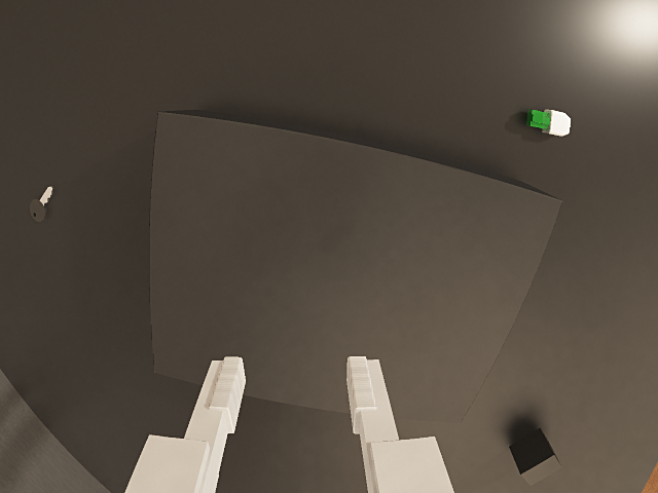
[INFO] distance to the block located at (535, 457) minus distance to the plug located at (549, 121): 3.9 inches
[INFO] the key located at (40, 205) ↔ the plug located at (549, 121) distance: 16.0 inches
[INFO] camera depth of the key located at (40, 205): 9.8 inches
[INFO] the spot at pixel (222, 332) depth estimate: 8.7 inches
[INFO] the spot at pixel (625, 348) distance from viewpoint: 11.7 inches
[INFO] the spot at pixel (268, 66) distance from viewpoint: 8.5 inches
[INFO] d(the block located at (535, 457), the spot at pixel (528, 137)): 13.0 inches
